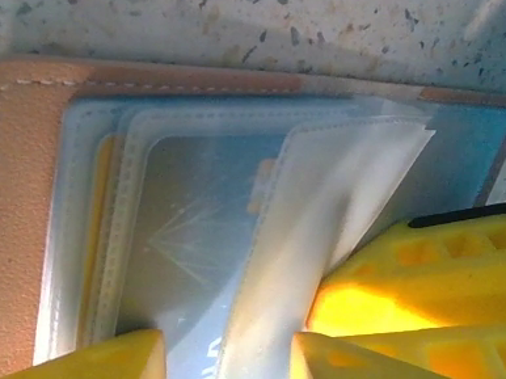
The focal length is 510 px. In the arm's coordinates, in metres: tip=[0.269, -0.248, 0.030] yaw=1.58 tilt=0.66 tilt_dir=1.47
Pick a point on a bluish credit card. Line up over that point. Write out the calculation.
Bluish credit card: at (182, 238)
Going straight down, the gripper lands at: (199, 329)
Offset right in the image ≈ -0.003 m
Offset up in the image ≈ 0.024 m
Image right, in the arm's axes = (cos(yaw), sin(yaw)) = (cos(1.58), sin(1.58)) = (-0.009, 1.000)
Image up, in the arm's axes = (-sin(yaw), cos(yaw)) = (-1.000, -0.009)
Move = offset right × image right + offset up × image up = -0.003 × (-0.009, 1.000) + 0.024 × (-1.000, -0.009) = (-0.024, -0.003) m
Goal = tip + move = (0.269, -0.248) + (-0.024, -0.003) = (0.245, -0.251) m
Length of the move = √((-0.024)² + (-0.003)²) = 0.024 m
Lined up before the move (within 0.02 m)? 0.024 ≥ 0.02, so no
